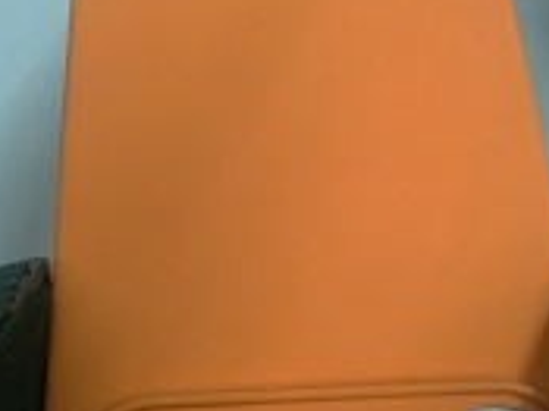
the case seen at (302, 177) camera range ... 9 centimetres
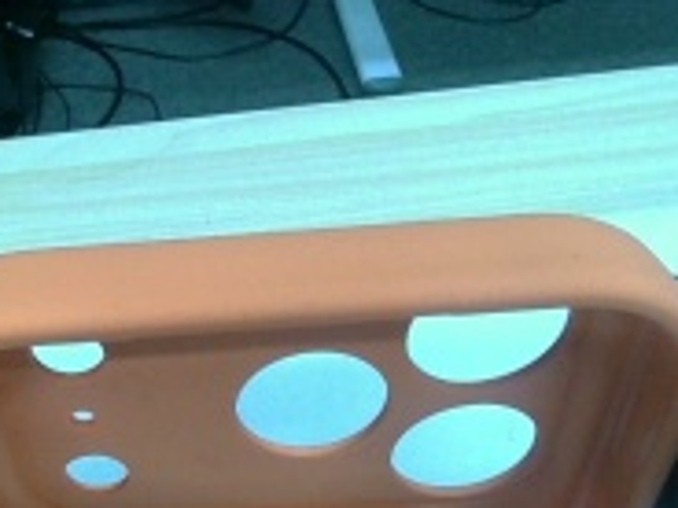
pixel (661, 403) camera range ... 8 centimetres
